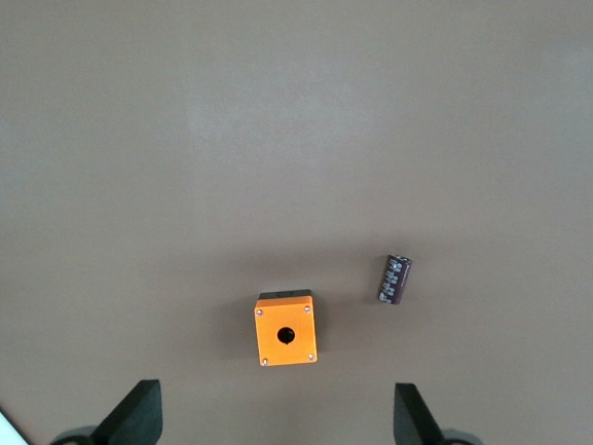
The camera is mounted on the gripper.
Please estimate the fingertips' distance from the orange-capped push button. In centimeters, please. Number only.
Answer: 32.6
